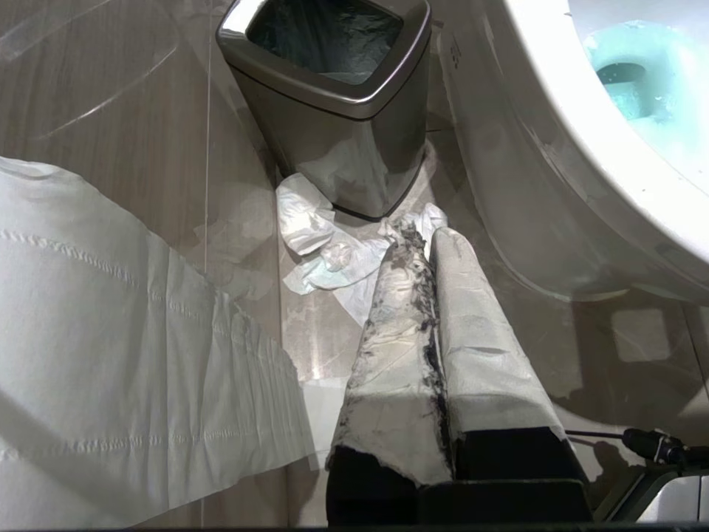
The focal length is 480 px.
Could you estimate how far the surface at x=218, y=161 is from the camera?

It's 0.550 m away.

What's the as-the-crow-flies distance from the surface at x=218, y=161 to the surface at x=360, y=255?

I'd say 0.295 m.

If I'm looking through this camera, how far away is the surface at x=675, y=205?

Maybe 0.201 m.

